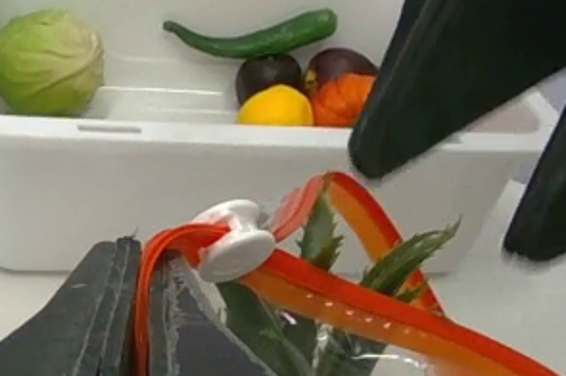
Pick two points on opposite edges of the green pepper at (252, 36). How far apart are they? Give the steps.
Real size ≈ 14.3 cm
Edge pixels: (184, 42), (335, 29)
Size in pixels = √((335 - 184)² + (42 - 29)²) = 152 px
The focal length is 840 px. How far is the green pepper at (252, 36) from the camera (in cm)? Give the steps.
Distance from the camera = focal length × real size / size in pixels = 840 × 14.3 / 152 = 79.0 cm
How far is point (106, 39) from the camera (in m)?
0.791
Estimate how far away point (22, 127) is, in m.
0.491
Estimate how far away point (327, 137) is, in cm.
51.8
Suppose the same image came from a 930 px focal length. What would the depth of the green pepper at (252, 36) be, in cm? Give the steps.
Distance from the camera = focal length × real size / size in pixels = 930 × 14.3 / 152 = 87.5 cm
